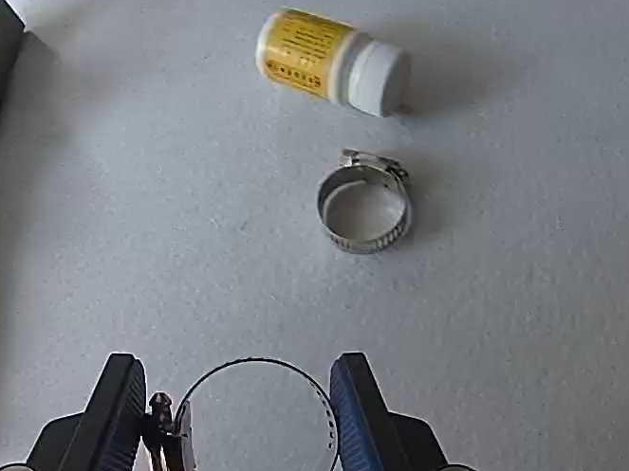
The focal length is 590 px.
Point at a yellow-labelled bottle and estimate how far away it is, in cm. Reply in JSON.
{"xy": [334, 61], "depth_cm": 23.0}
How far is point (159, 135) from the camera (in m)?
0.280
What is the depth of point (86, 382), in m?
0.229
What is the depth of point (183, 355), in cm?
22.3
